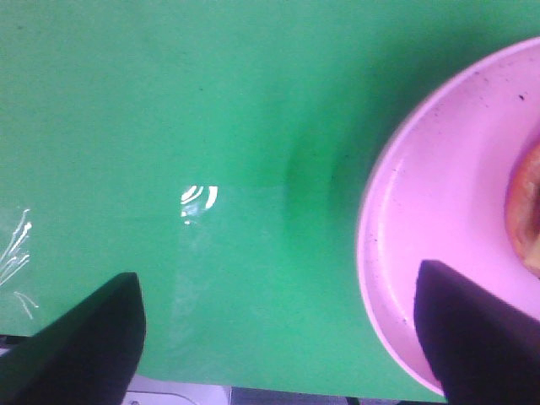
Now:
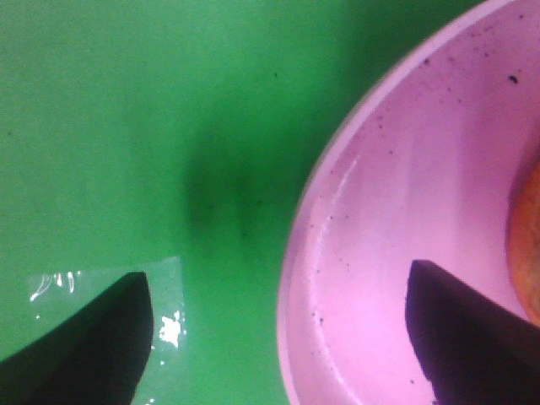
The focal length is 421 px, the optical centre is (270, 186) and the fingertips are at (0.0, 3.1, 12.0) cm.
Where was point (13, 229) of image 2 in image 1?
[185, 152]
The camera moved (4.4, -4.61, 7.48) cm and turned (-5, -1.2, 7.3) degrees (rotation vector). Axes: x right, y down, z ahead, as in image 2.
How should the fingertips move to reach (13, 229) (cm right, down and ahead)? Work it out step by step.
Same point in image 1: (185, 152)
Lens distortion: small
With the camera's turn undone = (185, 152) rotated by (5, 1.2, -7.3) degrees = (187, 126)
Disparity in x = 187 − 13 = 174 px
Pixels from centre = 187 − 270 = -83 px
Depth = (focal length × move right − pixels from centre × move ahead) / disparity = (421 × 4.4 − (-83) × 7.48) / 174 = (1852.4 − (-620.84)) / 174 = 2473.24 / 174 = 14.2 cm
Right of the camera = (x − centre x) × depth / focal length = (13 − 270) × 14.2 / 421 = -8.7 cm
Down from the camera = (y − centre y) × depth / focal length = (229 − 186) × 14.2 / 421 = 1.5 cm
From the fingertips = (right, down, depth) − fingertips = (-8.7, 1.5, 14.2) − (0.0, 3.1, 12.0) = (-8.7, -1.6, 2.2) cm
Between the fingers? no
